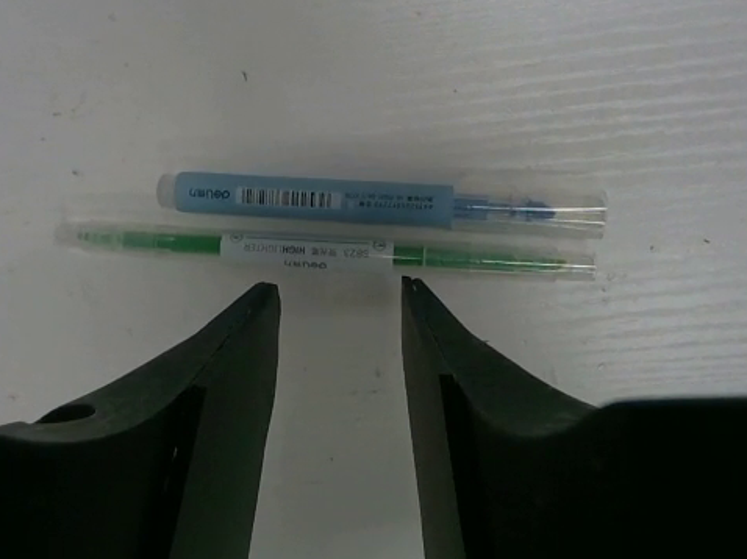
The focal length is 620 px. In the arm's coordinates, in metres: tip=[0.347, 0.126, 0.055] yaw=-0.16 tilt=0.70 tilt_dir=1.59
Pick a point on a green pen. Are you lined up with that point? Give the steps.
Green pen: at (286, 249)
Where the gripper would land if lowered straight down: (356, 266)
Gap right in the picture ≈ -0.020 m
Gap up in the picture ≈ 0.004 m
Picture right, in the arm's axes = (cos(yaw), sin(yaw)) = (cos(-0.16), sin(-0.16)) = (0.987, -0.159)
Picture up, in the arm's axes = (-sin(yaw), cos(yaw)) = (0.159, 0.987)
Move = gap right * picture right + gap up * picture up = -0.020 * (0.987, -0.159) + 0.004 * (0.159, 0.987) = (-0.019, 0.007) m
Target = tip + move = (0.347, 0.126) + (-0.019, 0.007) = (0.328, 0.133) m
Distance to move = sqrt((-0.019)^2 + 0.007^2) = 0.02025 m
Lined up (within 0.02 m)? 0.02025 >= 0.02, so no
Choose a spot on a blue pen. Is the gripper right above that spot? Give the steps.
Blue pen: at (283, 197)
Where the gripper would land if lowered straight down: (356, 266)
Gap right in the picture ≈ -0.018 m
Gap up in the picture ≈ 0.020 m
Picture right, in the arm's axes = (cos(yaw), sin(yaw)) = (cos(-0.16), sin(-0.16)) = (0.987, -0.159)
Picture up, in the arm's axes = (-sin(yaw), cos(yaw)) = (0.159, 0.987)
Move = gap right * picture right + gap up * picture up = -0.018 * (0.987, -0.159) + 0.020 * (0.159, 0.987) = (-0.015, 0.023) m
Target = tip + move = (0.347, 0.126) + (-0.015, 0.023) = (0.332, 0.149) m
Distance to move = sqrt((-0.015)^2 + 0.023^2) = 0.027 m
Lined up (within 0.02 m)? 0.027 >= 0.02, so no
